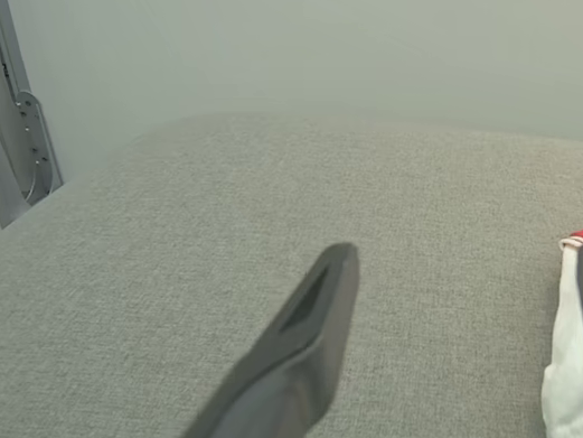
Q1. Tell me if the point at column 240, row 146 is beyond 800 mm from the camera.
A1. no

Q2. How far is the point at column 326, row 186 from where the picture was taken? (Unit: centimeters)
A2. It's roughly 39.9 cm from the lens.

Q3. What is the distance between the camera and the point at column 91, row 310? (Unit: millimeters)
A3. The camera is 311 mm from the point at column 91, row 310.

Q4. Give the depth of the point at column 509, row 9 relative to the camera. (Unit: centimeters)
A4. 70.3 cm.

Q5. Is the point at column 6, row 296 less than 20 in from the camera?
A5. yes

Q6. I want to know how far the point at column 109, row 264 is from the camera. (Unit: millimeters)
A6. It's roughly 345 mm from the lens.

